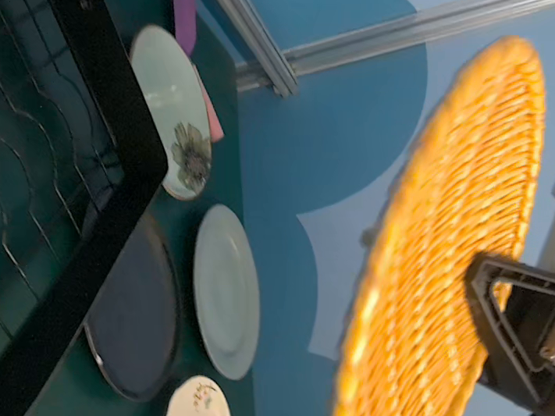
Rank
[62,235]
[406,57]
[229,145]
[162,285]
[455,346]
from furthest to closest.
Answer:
[406,57], [229,145], [162,285], [62,235], [455,346]

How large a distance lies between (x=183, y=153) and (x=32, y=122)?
266mm

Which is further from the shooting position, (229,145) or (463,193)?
(229,145)

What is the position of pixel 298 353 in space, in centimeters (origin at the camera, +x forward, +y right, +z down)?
(86.7, 2.9, 22.4)

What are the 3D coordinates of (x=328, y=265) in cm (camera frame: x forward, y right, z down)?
(88.6, 7.9, 9.2)

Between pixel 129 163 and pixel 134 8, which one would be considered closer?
pixel 129 163

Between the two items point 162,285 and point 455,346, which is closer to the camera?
point 455,346

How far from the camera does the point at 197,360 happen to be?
63.9cm

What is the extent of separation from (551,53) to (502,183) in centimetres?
69.7

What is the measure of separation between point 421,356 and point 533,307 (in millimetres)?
89

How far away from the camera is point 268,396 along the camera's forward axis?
86.3cm

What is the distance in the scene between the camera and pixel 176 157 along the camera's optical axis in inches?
25.18

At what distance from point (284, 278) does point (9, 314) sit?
1.913ft

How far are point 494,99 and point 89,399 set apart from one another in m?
0.373

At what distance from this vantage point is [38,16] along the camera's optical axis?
418 mm

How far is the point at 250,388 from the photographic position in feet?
2.647

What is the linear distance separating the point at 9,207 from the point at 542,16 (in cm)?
83.7

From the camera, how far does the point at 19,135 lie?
38.5 cm

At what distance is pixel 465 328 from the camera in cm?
26.4

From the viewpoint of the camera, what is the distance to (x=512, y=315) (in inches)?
11.22

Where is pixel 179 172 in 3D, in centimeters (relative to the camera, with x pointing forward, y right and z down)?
(63.7, -12.4, -3.8)

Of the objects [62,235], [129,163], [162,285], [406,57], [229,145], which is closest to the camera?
[62,235]

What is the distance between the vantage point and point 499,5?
87.1cm
